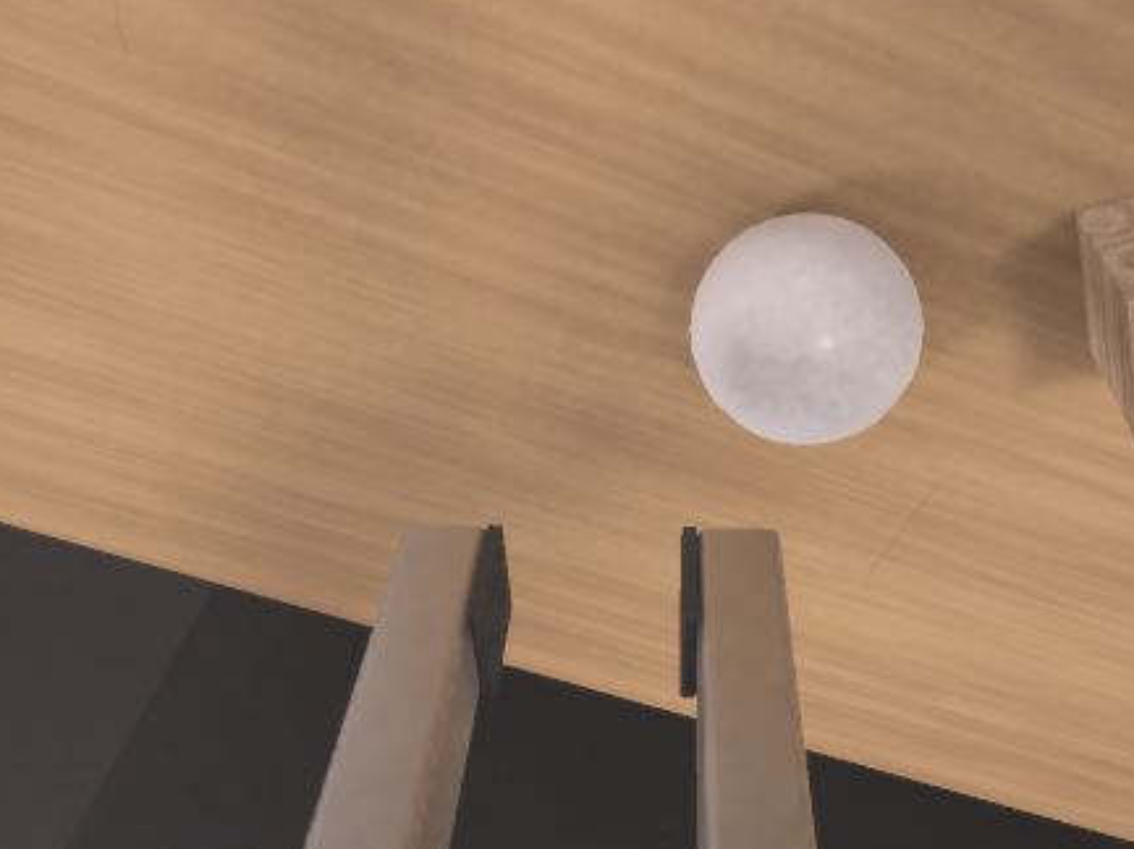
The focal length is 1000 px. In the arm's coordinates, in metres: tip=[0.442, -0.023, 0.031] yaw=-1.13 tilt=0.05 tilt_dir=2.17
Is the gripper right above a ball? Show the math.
Ball: pixel (807, 328)
Spot straight below the gripper: (644, 265)
Gap right in the image ≈ 0.030 m
Gap up in the image ≈ 0.011 m (measured in the arm's xy plane; from this camera angle, the point appears below the landing spot)
Image right, in the arm's axes = (cos(yaw), sin(yaw)) = (cos(-1.13), sin(-1.13)) = (0.427, -0.904)
Image up, in the arm's axes = (-sin(yaw), cos(yaw)) = (0.904, 0.427)
Move = gap right × image right + gap up × image up = 0.030 × (0.427, -0.904) + 0.011 × (0.904, 0.427) = (0.023, -0.022) m
Goal = tip + move = (0.442, -0.023) + (0.023, -0.022) = (0.465, -0.045) m
Length of the move = √(0.023² + (-0.022)²) = 0.032 m
Lined up (within 0.02 m)? 0.032 ≥ 0.02, so no
